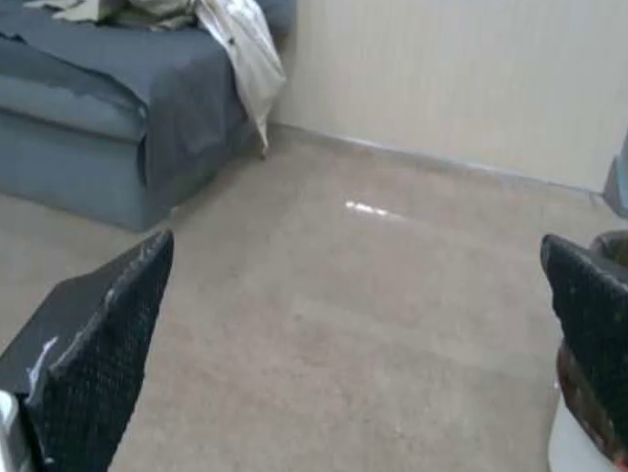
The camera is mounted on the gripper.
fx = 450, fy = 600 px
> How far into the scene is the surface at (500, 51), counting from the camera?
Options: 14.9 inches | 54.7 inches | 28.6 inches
54.7 inches
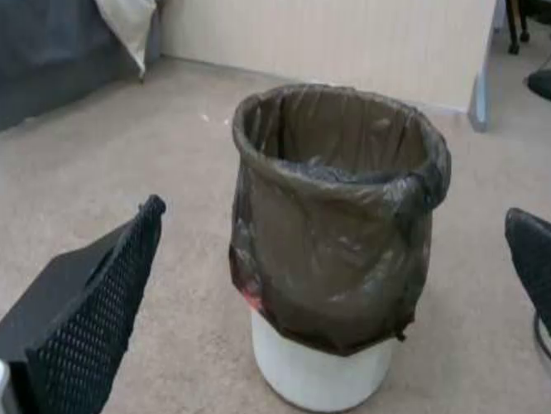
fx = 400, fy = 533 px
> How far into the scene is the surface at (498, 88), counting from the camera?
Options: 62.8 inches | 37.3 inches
62.8 inches
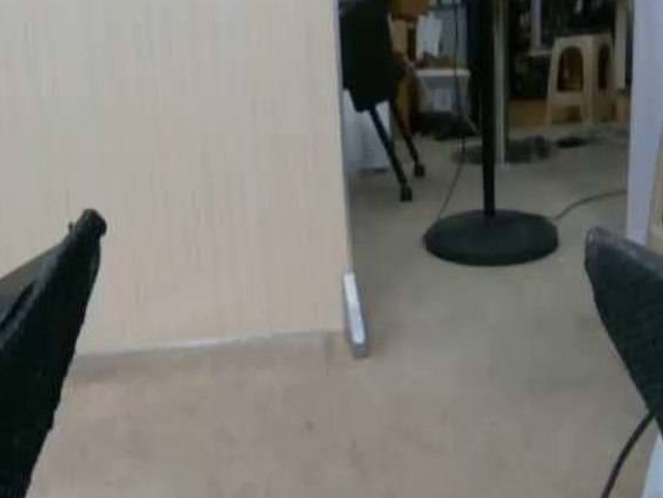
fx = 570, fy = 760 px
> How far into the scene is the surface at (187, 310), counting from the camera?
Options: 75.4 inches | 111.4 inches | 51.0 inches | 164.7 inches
51.0 inches
